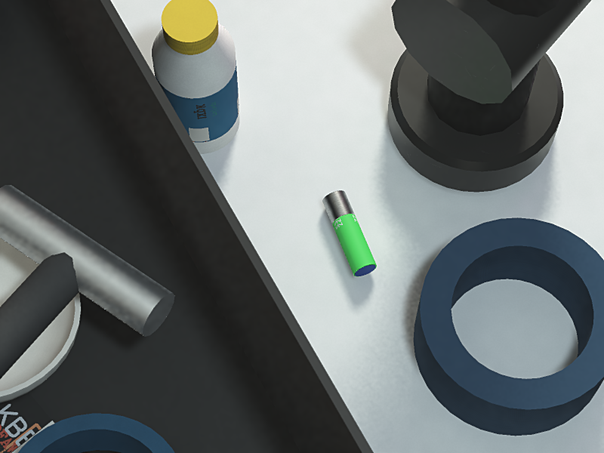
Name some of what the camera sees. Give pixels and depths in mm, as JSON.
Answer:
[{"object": "battery", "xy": [349, 233], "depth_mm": 853}]

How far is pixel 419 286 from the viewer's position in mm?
855

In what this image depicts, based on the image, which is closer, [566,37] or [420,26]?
[420,26]

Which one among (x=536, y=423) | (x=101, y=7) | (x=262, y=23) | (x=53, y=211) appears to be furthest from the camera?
(x=262, y=23)

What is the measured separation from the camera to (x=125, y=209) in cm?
87.1

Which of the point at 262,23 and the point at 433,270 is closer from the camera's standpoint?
the point at 433,270

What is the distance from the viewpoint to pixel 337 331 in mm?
844

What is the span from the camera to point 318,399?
2.236 ft

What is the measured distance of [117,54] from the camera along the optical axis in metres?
0.764

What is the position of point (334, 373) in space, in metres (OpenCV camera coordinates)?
(0.018, 0.082, 0.834)

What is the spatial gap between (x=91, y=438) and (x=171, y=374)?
0.205 feet

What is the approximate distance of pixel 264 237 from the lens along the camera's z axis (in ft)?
2.846

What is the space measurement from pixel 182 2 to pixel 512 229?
21.7cm

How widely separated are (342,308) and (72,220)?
6.50 inches

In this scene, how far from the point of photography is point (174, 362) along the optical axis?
0.833m

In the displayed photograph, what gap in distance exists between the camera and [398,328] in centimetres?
84.5

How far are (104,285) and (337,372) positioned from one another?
146 millimetres

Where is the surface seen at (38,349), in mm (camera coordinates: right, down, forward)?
(-145, 68, 820)
